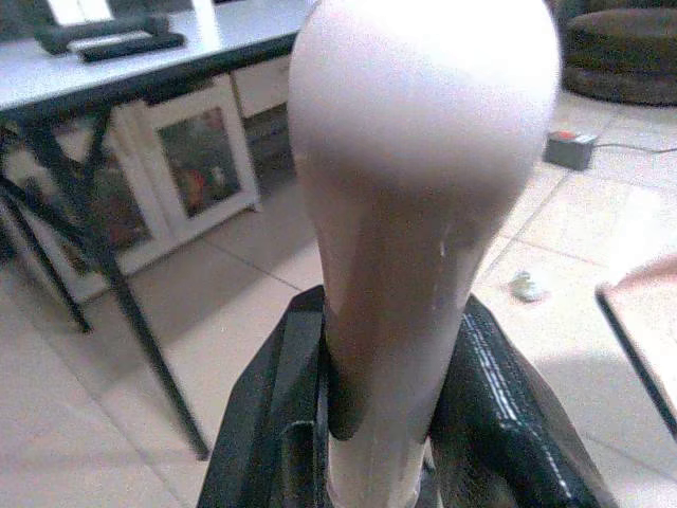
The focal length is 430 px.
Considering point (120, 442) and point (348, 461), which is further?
point (120, 442)

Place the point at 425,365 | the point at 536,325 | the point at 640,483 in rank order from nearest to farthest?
the point at 425,365, the point at 640,483, the point at 536,325

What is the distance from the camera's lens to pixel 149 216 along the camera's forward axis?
3.881 feet

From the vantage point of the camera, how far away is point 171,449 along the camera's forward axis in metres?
0.795

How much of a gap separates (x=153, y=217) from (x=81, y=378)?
0.453 meters

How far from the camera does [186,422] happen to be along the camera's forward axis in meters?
0.715

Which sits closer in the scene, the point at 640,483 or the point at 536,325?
the point at 640,483

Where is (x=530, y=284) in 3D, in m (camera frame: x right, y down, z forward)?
(0.442, 0.076, 1.026)

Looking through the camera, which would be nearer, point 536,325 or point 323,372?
point 323,372

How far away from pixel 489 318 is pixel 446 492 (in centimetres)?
2.9

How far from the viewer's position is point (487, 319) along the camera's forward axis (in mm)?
75

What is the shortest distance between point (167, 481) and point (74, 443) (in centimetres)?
21.8

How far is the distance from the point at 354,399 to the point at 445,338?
0.018 metres

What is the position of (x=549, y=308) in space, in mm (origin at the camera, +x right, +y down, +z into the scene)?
(461, 126, 970)

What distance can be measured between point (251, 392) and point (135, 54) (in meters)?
0.649

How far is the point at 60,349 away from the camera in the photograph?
100.7 cm

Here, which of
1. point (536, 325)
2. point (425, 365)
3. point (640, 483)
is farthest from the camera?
point (536, 325)

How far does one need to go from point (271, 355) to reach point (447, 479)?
0.110 ft

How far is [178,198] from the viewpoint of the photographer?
123.0 centimetres

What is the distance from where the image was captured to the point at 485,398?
60mm

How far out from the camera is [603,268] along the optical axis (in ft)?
3.467

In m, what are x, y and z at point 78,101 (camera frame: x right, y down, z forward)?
(-0.285, -0.162, 0.464)

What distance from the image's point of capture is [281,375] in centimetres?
6.4
